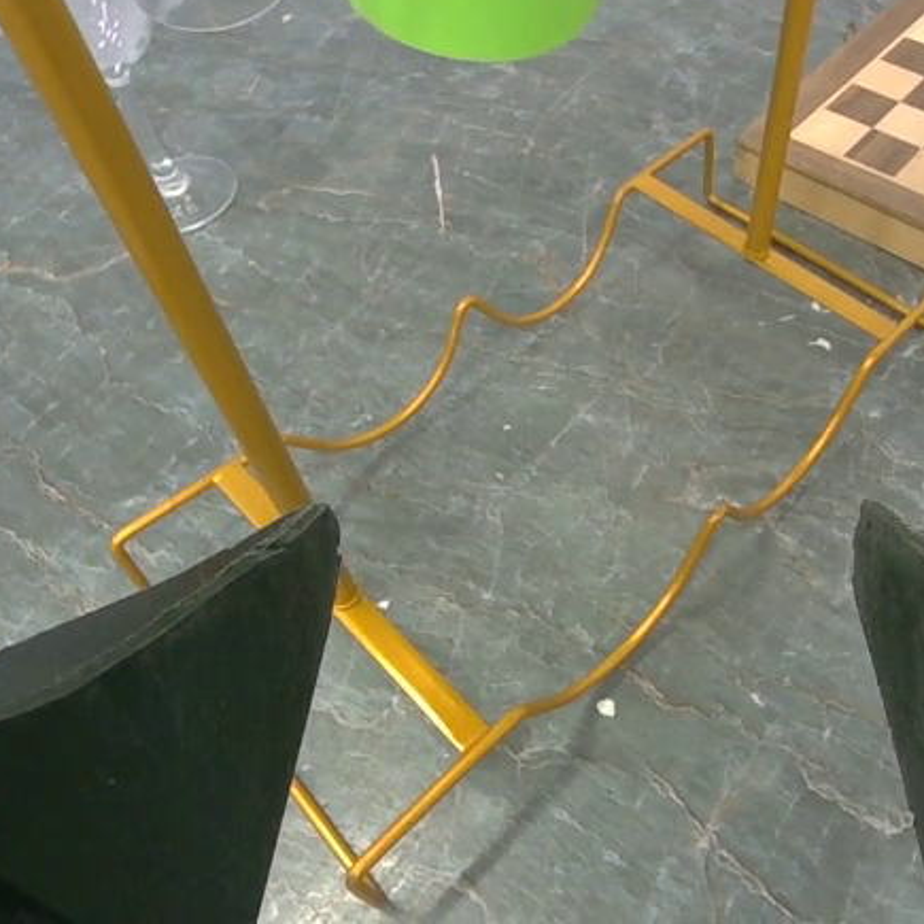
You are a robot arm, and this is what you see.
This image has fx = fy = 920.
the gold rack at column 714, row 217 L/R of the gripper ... right
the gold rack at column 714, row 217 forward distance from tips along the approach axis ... 29.3 cm
